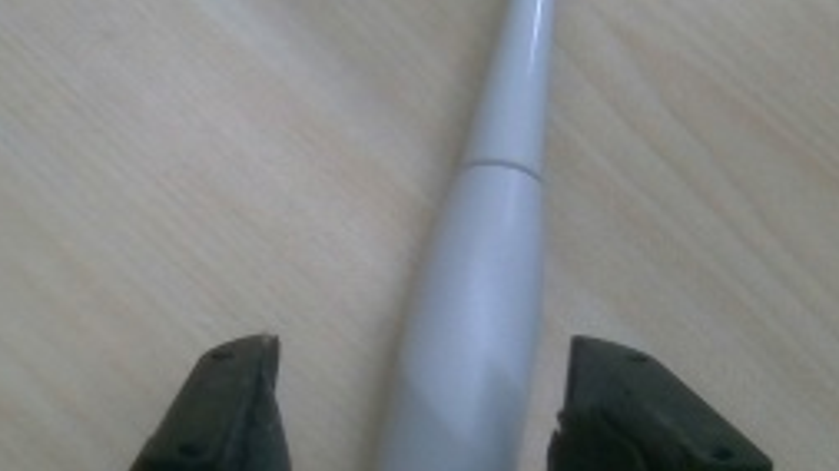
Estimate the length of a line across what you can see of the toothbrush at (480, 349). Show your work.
Physical size ~ 2.4 cm
Opposite edges: (406, 334), (532, 360)
Size in pixels = sqrt((532 - 406)**2 + (360 - 334)**2) = 129 px
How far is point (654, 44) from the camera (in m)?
0.161
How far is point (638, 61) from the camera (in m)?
0.160
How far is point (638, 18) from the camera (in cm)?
16.2
